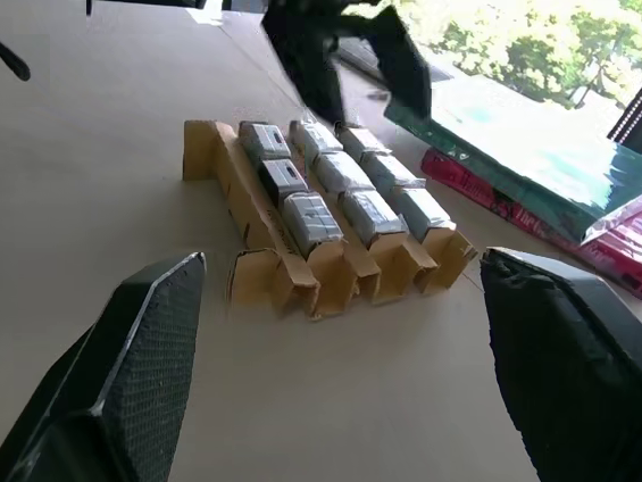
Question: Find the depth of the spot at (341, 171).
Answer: 312 millimetres.

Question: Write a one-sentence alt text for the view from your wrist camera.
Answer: Small silvery wrapped items sit in rows between cardboard dividers on a pale tabletop, with flat boxes to the right and dark gripper fingers in the foreground.

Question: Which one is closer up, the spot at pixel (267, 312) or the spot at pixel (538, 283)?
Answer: The spot at pixel (538, 283).

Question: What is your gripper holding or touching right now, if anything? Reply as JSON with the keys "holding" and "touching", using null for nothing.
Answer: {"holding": null, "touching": null}

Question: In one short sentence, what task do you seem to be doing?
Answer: It looks like a packing or unpacking task with small wrapped items in a cardboard holder, though one image can't show which.

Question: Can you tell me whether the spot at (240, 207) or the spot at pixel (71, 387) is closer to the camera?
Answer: The spot at pixel (71, 387).

